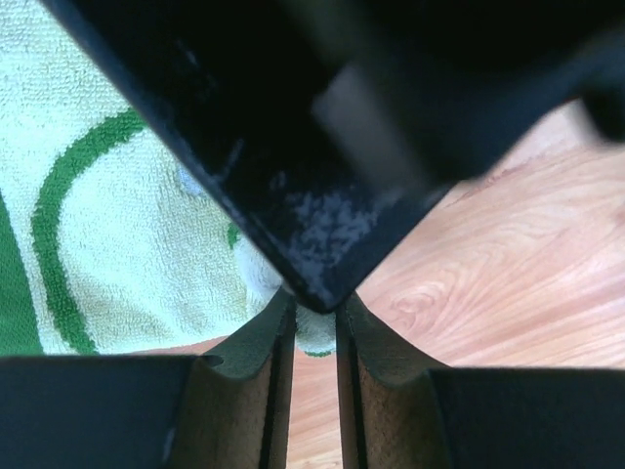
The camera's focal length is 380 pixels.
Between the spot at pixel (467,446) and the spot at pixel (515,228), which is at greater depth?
the spot at pixel (515,228)
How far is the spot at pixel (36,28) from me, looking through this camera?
10.5 centimeters
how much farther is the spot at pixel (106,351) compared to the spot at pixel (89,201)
2.2 centimeters
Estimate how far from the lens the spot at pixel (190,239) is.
13.7 centimeters
